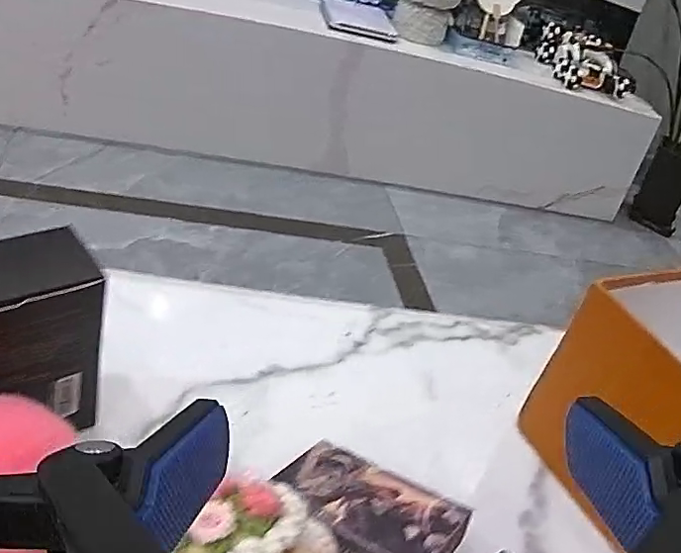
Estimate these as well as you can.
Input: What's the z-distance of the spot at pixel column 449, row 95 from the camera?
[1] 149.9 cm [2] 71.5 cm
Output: [1]
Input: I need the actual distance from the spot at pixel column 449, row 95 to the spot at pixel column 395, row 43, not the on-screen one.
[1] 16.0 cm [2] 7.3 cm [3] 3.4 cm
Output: [1]
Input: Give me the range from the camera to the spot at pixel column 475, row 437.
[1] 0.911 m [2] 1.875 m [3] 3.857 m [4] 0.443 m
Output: [4]
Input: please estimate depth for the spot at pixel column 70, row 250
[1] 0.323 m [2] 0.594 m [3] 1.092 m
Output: [1]
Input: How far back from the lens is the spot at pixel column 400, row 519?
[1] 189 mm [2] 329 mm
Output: [2]
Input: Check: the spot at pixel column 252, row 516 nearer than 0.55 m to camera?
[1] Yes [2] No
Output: [1]
